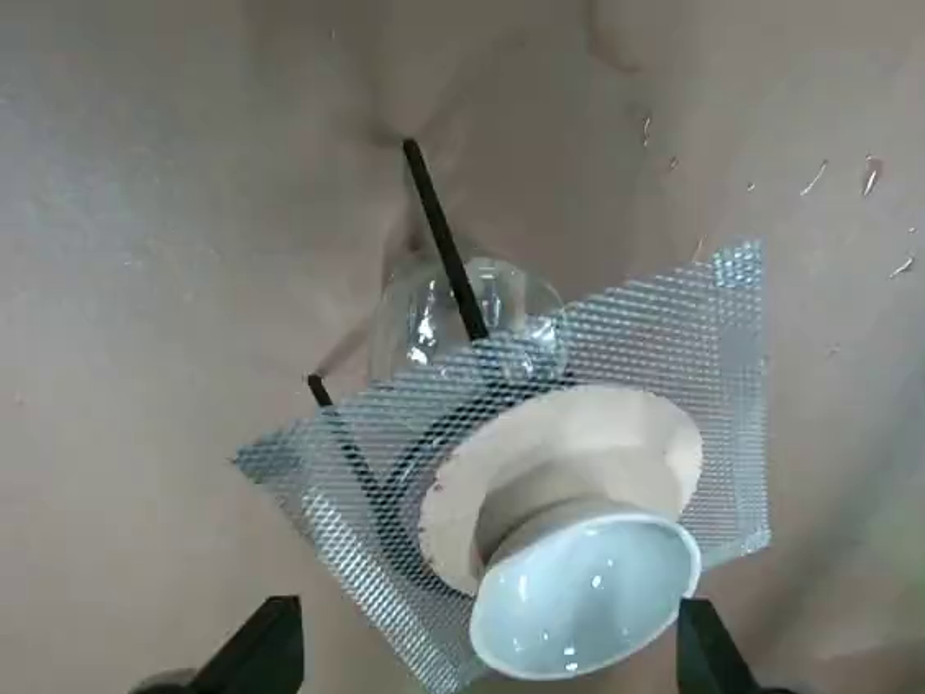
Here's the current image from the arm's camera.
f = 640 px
How should I move, left or right, to get my gripper in line with the crucible at (574, 598)? -> Right
